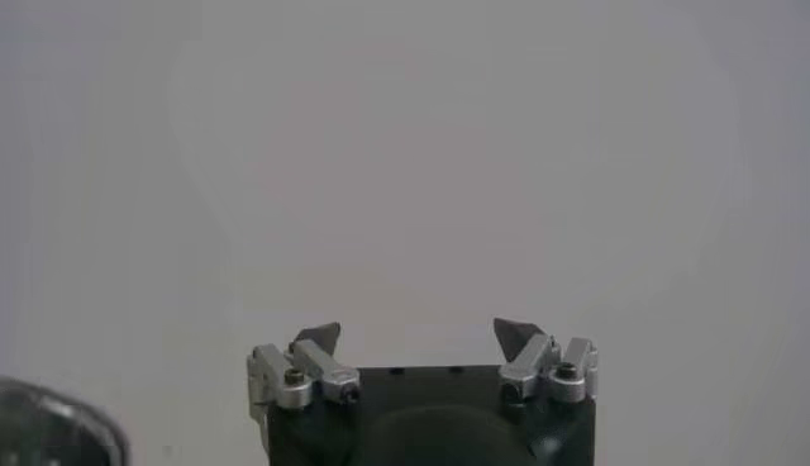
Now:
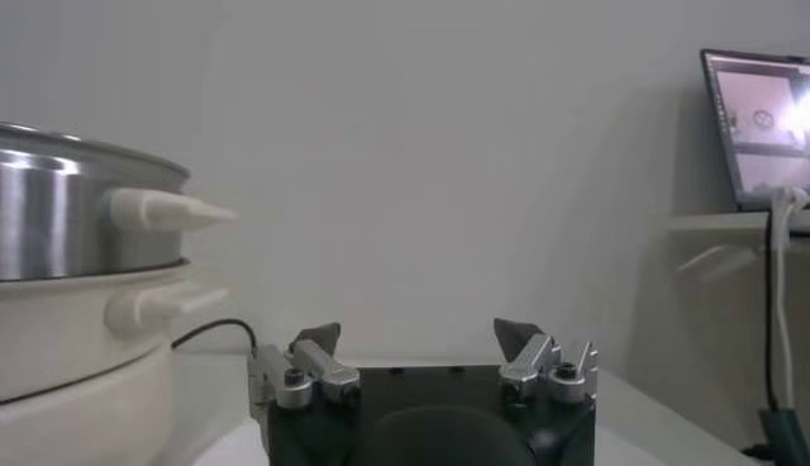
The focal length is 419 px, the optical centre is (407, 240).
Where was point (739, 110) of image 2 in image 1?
out of view
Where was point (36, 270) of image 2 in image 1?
out of view
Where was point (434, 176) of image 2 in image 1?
hidden
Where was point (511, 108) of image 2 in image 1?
[660, 337]
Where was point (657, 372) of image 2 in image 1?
out of view
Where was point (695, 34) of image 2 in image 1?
out of view
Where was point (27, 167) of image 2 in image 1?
out of view
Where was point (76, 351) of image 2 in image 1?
out of view
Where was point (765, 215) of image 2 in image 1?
out of view
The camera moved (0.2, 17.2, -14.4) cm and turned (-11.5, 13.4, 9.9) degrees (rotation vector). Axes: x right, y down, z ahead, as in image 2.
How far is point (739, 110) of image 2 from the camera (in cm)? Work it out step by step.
Match in image 1: out of view, so can't triangulate
Depth by eye ≈ 61.4 cm
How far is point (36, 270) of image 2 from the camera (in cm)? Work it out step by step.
Match in image 1: out of view, so can't triangulate
Depth by eye ≈ 20.6 cm
